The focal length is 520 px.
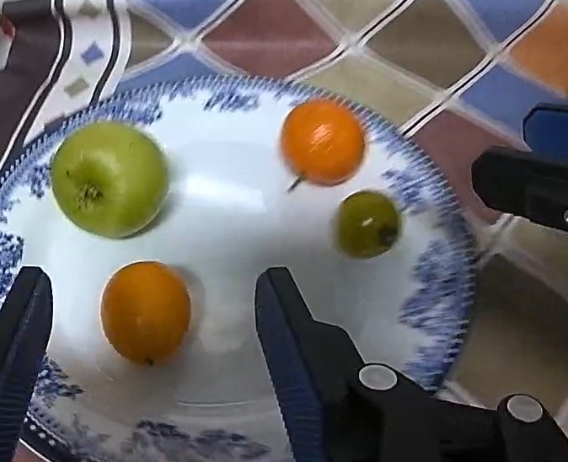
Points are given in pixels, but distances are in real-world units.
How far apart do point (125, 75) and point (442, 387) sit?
0.832 ft

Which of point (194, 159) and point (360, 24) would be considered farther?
point (360, 24)

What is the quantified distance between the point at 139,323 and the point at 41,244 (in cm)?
7.6

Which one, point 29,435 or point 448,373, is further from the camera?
point 448,373

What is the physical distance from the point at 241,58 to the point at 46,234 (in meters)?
0.17

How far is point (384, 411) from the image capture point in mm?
80

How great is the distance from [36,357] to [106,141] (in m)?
0.12

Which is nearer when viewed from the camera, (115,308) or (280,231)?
(115,308)

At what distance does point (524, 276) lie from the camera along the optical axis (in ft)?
0.72

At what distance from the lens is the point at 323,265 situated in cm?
21.6

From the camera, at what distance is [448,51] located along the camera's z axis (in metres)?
0.33

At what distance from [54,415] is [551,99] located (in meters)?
0.33

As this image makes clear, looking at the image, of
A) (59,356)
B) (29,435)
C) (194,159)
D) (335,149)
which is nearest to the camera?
(29,435)

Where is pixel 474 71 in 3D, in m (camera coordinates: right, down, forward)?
(0.133, -0.100, 0.323)

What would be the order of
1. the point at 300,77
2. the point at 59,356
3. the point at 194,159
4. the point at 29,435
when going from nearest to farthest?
the point at 29,435, the point at 59,356, the point at 194,159, the point at 300,77

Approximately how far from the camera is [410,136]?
27.6 centimetres

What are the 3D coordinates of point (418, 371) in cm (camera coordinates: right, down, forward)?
(5.0, 5.0, 17.8)

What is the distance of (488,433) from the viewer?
0.266 ft

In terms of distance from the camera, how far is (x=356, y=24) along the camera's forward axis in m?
0.32

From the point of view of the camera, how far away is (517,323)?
205 millimetres

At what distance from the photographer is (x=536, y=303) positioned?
21.1cm

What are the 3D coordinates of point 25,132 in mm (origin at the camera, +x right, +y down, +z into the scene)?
(-145, -54, 263)

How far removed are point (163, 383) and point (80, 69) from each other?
22.3 cm
